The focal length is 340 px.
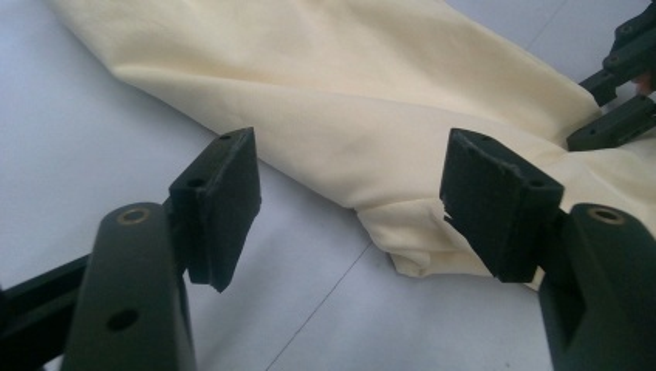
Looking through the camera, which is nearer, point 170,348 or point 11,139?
point 170,348

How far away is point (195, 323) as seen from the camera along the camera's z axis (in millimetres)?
125

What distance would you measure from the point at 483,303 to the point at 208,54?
0.592 feet

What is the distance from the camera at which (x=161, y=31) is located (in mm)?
164

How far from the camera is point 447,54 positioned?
7.91 inches

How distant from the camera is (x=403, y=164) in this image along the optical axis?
5.98 inches

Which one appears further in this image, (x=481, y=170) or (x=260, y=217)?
(x=260, y=217)

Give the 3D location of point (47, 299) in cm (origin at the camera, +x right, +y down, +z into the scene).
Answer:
(-5.3, 2.1, 6.3)

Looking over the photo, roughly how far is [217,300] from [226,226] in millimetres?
62

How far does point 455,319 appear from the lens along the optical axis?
0.488 feet

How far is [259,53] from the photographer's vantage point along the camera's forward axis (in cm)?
18.0

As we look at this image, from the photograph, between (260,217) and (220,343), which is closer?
(220,343)

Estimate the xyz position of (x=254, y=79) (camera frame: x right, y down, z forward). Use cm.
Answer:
(-3.8, -5.5, 17.4)

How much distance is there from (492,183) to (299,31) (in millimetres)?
150

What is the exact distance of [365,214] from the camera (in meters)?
0.152

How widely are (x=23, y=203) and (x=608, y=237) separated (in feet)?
0.615

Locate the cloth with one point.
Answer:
(372, 93)

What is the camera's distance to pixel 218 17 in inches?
7.09
